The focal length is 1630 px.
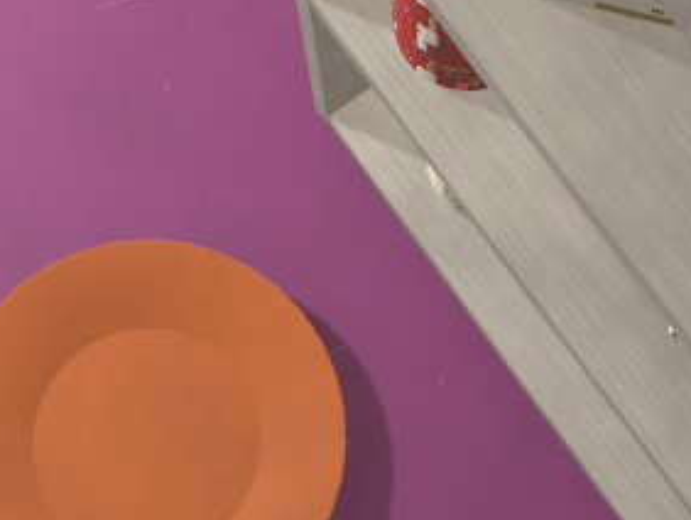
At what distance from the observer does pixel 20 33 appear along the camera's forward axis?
1033 millimetres

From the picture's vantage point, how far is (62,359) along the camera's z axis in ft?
3.206

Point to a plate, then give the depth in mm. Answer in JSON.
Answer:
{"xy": [143, 442], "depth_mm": 965}

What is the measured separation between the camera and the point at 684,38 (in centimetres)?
60.0

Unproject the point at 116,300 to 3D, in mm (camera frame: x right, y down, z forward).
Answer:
(-138, 24, 979)

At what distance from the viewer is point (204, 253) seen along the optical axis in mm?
973

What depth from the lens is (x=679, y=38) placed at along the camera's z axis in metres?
0.601

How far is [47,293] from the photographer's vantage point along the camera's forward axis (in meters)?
0.975

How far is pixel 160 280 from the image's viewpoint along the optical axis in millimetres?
978

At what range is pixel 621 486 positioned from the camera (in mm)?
938

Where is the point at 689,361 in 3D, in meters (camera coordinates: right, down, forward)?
(0.160, 0.047, 0.763)
